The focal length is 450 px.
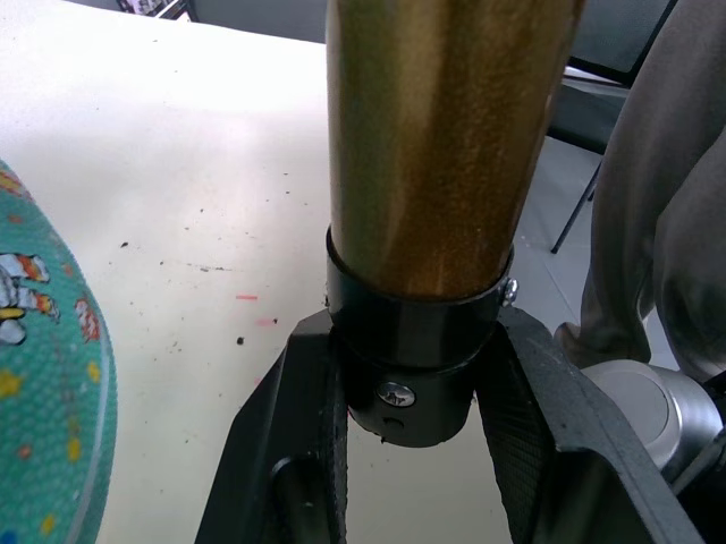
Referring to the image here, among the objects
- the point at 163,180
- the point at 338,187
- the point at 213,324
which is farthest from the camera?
the point at 163,180

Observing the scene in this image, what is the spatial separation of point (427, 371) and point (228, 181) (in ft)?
0.871

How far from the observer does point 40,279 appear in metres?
0.089

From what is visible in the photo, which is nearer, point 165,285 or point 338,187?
point 338,187

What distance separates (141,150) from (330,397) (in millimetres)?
309

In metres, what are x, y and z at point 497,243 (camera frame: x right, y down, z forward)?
(0.019, -0.004, 0.061)

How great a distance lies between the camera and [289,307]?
0.232 metres

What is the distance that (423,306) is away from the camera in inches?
2.50

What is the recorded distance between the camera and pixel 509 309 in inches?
3.24

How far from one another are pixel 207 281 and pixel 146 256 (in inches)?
1.47

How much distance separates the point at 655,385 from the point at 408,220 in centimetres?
32.2

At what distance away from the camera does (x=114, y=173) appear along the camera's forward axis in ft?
0.949

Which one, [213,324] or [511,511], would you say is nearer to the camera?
[511,511]

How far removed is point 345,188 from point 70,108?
1.230 ft

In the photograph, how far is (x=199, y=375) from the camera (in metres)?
0.195

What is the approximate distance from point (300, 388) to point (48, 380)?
4.6 centimetres

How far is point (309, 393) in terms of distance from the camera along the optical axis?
0.214ft

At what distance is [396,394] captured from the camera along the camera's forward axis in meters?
0.076

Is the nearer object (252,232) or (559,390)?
(559,390)

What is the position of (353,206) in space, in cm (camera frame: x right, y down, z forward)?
(-0.1, -0.8, 6.0)

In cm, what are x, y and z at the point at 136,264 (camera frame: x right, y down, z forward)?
(-11.8, -0.3, 23.6)

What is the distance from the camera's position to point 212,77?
0.429 meters

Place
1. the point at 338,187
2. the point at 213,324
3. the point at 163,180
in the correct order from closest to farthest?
1. the point at 338,187
2. the point at 213,324
3. the point at 163,180
